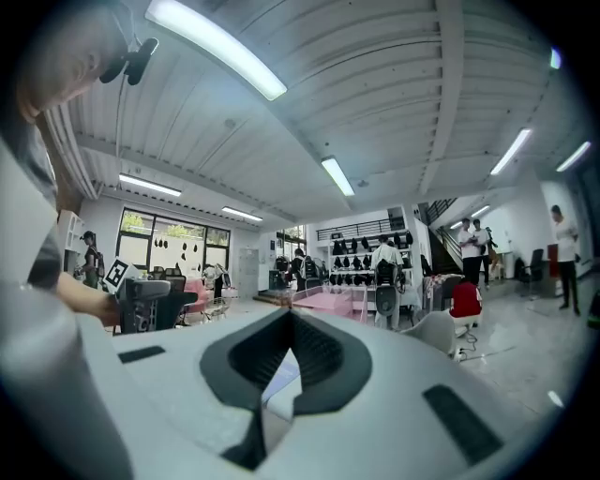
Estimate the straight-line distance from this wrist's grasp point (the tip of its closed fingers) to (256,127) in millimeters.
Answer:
2027

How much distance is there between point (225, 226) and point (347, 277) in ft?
14.154

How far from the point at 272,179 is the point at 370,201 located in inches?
105.03

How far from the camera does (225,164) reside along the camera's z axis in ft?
6.829

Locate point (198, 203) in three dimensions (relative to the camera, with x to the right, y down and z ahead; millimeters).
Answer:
(-2634, -987, 3426)

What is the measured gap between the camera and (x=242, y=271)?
451.1 cm

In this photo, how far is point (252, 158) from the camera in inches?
79.84

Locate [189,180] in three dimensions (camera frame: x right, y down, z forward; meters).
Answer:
(-1.885, -1.075, 2.127)

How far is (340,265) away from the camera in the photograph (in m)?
3.322

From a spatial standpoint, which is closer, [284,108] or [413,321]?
[284,108]

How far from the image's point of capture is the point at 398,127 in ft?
4.295

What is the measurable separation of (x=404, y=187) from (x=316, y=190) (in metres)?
2.128

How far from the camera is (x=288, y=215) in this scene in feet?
14.792

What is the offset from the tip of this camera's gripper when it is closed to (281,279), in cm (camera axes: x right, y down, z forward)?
(-53.3, 172.8, 602.1)

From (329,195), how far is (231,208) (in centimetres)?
234.9

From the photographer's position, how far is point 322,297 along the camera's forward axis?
2.537ft

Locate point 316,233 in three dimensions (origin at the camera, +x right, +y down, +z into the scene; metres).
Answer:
(1.126, -0.288, 7.042)

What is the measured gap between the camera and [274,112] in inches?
44.27

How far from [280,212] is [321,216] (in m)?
1.282

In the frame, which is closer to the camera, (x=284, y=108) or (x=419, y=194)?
(x=284, y=108)

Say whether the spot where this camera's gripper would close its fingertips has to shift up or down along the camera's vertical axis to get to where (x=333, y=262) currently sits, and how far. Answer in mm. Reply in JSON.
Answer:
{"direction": "down", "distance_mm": 540}

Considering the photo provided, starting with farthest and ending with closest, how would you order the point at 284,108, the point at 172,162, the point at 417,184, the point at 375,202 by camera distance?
the point at 375,202 > the point at 417,184 > the point at 172,162 > the point at 284,108

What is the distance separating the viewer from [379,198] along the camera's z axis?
3359 millimetres

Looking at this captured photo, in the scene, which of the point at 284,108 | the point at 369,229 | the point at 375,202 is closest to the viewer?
the point at 284,108

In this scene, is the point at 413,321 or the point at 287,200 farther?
the point at 287,200

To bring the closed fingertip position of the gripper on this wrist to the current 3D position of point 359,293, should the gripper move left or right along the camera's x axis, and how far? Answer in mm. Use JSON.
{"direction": "right", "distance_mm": 392}

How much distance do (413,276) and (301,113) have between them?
154.06 inches
